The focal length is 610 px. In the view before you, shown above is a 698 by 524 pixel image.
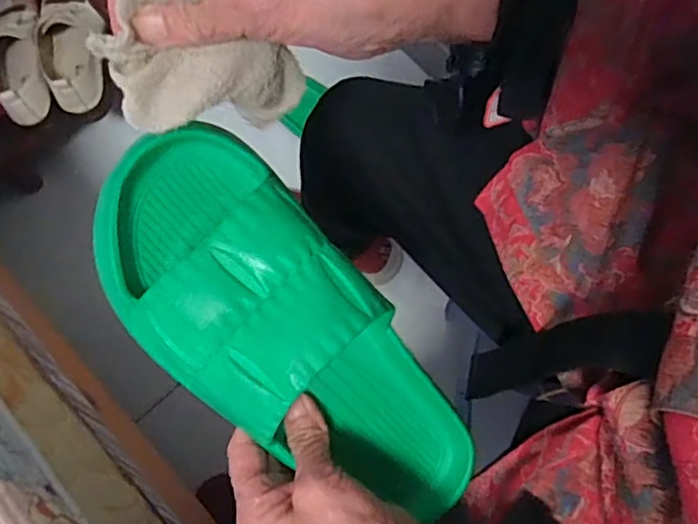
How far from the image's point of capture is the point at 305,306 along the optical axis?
0.27 meters

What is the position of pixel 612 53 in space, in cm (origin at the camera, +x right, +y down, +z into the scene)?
(12.4, -9.8, 28.6)

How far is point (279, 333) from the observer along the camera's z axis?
27.4cm

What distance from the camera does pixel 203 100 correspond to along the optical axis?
0.27 m

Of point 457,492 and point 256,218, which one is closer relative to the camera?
point 256,218

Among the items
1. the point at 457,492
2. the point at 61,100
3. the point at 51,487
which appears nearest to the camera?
the point at 457,492

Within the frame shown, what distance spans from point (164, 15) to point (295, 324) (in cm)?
14.2

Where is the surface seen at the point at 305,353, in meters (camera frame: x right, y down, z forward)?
(-0.020, 0.041, 0.271)

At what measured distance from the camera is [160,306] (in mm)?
281

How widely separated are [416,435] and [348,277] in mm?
120

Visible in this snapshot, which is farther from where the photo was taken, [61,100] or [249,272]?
[61,100]

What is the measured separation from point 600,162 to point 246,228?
215 mm

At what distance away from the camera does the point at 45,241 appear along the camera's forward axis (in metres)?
1.02

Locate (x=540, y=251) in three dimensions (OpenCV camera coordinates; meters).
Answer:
(0.113, -0.006, 0.358)

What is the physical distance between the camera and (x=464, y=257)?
42.0 cm

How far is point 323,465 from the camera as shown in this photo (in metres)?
0.30

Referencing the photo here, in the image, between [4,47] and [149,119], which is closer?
[149,119]

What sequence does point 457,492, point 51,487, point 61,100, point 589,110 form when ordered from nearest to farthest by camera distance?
point 589,110, point 457,492, point 51,487, point 61,100

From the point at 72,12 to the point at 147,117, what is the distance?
0.68m

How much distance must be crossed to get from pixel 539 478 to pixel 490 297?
0.13 meters

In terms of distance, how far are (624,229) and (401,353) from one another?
13.8cm

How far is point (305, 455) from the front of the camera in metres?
0.31

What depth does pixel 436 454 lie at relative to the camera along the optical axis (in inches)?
13.95
